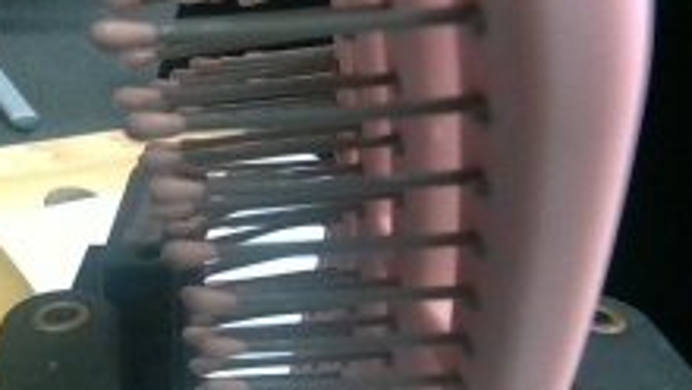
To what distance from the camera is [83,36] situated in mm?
1988

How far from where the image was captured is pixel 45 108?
1602 millimetres

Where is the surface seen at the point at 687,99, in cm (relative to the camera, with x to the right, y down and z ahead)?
(48.3, -14.0, 108.3)

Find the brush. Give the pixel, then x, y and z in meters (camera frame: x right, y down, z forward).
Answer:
(501,124), at (0.012, -0.006, 0.056)

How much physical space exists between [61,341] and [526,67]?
0.167ft

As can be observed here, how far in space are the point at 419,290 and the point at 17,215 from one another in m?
0.420

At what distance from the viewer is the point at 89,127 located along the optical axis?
162.0 cm

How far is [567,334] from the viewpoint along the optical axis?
65 mm

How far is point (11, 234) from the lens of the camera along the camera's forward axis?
40.4 centimetres

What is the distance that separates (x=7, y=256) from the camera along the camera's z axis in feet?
0.811

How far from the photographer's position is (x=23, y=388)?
0.198ft

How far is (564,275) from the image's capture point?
61 millimetres

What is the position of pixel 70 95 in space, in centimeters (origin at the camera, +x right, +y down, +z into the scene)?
(-72.2, -26.2, 169.5)
